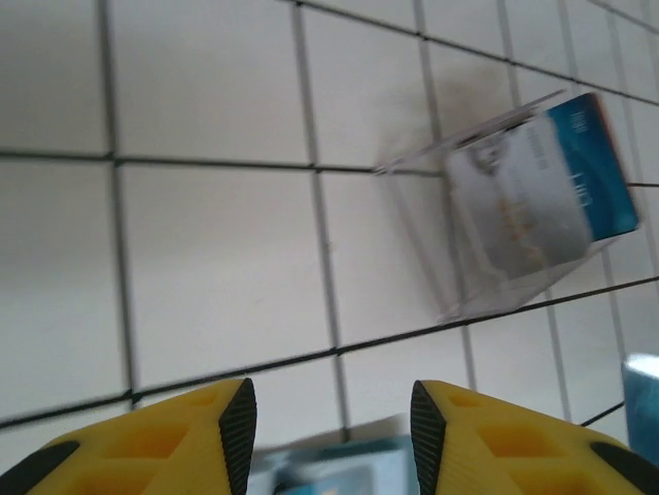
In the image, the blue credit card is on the right.
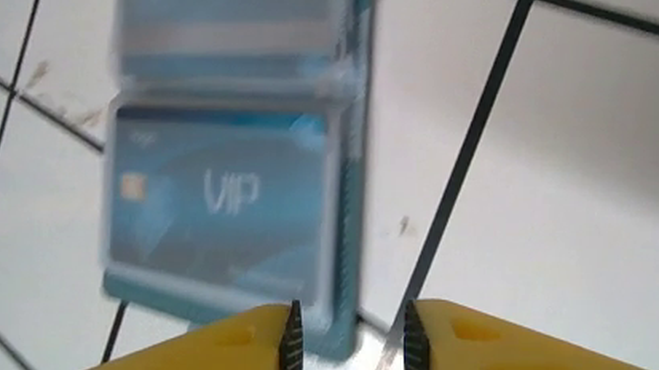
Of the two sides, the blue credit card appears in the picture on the left.
